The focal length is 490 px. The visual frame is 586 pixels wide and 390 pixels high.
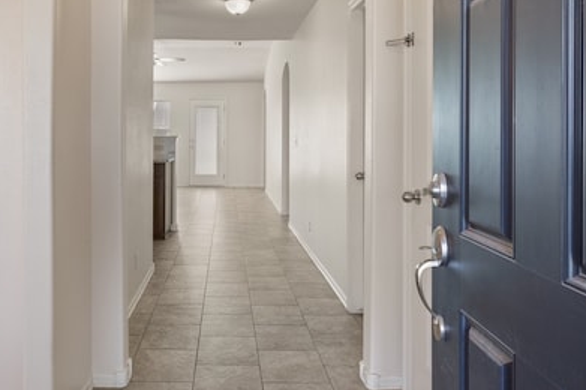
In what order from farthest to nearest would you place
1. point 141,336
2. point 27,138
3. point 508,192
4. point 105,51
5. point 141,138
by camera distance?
point 141,138, point 141,336, point 105,51, point 27,138, point 508,192

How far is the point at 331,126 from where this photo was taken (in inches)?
160

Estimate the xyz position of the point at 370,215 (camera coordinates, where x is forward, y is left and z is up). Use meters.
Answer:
(2.46, -0.38, -0.09)

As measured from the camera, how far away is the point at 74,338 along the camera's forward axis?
210 cm

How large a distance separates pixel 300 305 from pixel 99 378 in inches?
65.1

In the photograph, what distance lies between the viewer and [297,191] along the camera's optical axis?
6028mm

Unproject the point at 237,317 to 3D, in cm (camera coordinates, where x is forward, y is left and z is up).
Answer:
(341, 39, -82)

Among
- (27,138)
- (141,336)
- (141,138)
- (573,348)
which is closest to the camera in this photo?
(573,348)

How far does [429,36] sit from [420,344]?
138 cm

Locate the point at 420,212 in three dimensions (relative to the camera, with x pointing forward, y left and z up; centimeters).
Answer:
(226, -56, -7)

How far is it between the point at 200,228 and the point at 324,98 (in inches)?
118

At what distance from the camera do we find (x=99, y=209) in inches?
89.9

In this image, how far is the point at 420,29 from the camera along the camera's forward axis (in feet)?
7.08

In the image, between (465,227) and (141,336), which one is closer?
(465,227)

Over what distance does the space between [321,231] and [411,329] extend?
2.22m

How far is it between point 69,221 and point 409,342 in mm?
1652

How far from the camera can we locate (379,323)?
251 centimetres

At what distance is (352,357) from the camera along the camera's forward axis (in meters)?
2.87

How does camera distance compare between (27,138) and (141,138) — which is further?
(141,138)

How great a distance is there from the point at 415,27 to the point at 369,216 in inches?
36.4

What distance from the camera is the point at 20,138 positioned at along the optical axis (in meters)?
1.94

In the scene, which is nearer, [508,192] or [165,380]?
[508,192]

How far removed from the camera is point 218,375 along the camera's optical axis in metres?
2.58
